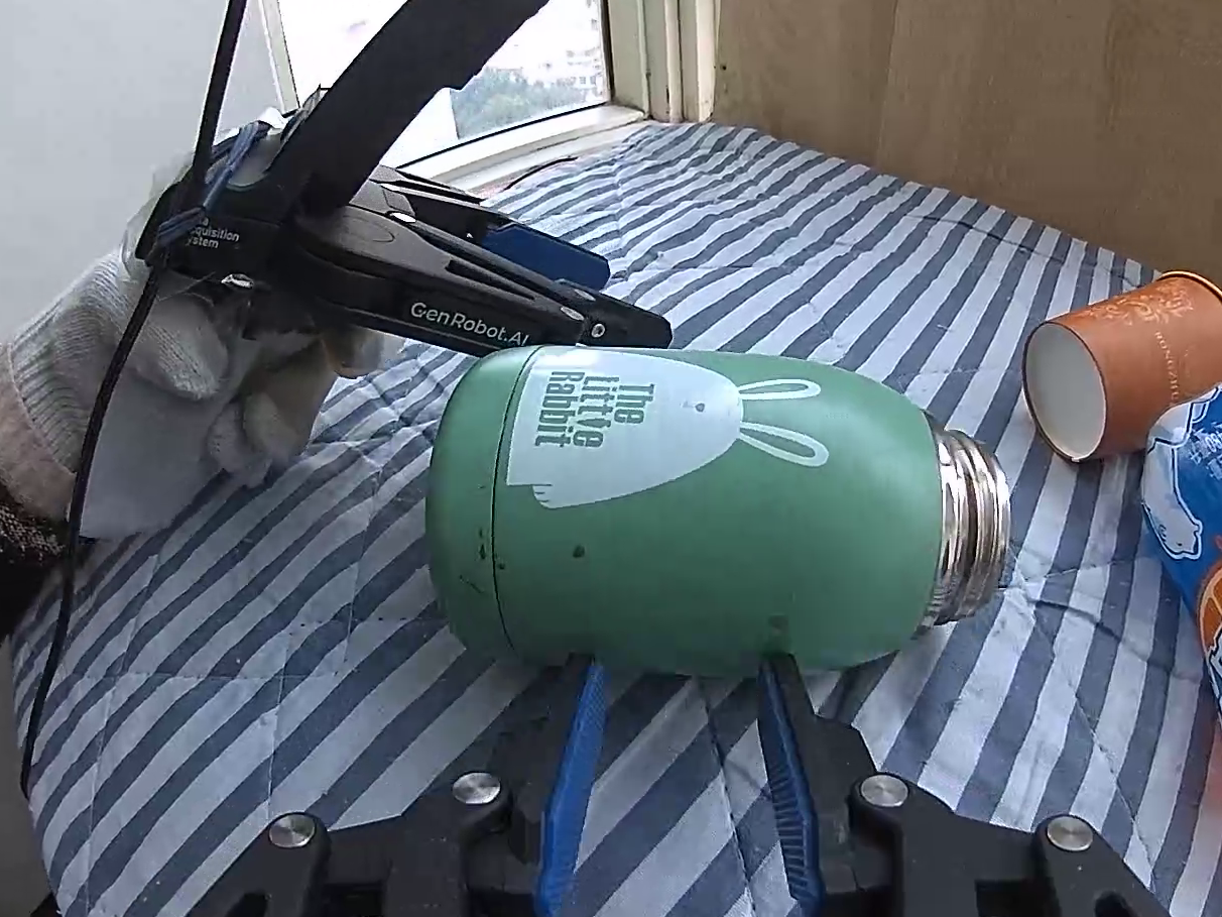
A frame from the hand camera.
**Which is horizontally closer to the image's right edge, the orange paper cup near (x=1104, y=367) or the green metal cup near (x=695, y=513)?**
The orange paper cup.

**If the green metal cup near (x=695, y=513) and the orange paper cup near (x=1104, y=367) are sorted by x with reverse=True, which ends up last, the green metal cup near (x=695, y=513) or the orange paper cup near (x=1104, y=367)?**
The green metal cup.

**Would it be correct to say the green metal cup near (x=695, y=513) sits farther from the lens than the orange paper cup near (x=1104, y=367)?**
No.

